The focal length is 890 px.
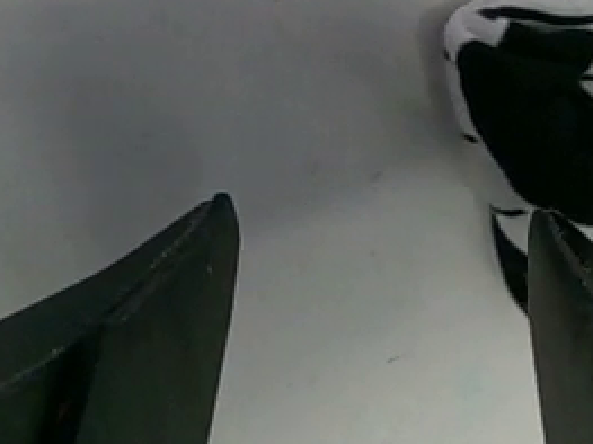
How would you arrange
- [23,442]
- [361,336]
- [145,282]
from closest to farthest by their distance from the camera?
[23,442], [145,282], [361,336]

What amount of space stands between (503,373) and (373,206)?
0.078 m

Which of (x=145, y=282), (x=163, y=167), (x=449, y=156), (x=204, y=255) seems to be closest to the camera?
(x=145, y=282)

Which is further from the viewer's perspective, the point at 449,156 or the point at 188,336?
the point at 449,156

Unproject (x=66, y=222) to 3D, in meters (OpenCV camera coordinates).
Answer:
(-0.038, 0.000, 0.154)

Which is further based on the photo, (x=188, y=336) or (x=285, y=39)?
(x=285, y=39)

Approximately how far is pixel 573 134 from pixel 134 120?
7.9 centimetres

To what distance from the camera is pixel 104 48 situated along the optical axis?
0.138m

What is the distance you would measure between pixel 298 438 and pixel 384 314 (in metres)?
0.038

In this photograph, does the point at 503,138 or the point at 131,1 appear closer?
the point at 131,1

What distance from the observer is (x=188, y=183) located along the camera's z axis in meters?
0.159

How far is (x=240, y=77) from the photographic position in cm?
15.0

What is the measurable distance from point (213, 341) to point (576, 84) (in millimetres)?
79

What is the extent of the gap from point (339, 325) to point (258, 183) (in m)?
0.046

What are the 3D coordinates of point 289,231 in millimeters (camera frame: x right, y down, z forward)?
(-1, 2, 174)

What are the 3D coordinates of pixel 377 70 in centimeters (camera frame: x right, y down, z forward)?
(1.5, -2.8, 15.9)

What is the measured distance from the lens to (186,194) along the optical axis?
16.0cm

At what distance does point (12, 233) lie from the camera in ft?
0.498

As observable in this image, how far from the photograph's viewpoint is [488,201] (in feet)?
0.614

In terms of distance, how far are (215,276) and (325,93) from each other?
41mm

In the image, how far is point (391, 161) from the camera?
0.569 feet

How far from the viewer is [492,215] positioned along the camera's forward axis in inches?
7.50

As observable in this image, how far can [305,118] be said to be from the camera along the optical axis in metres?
0.160
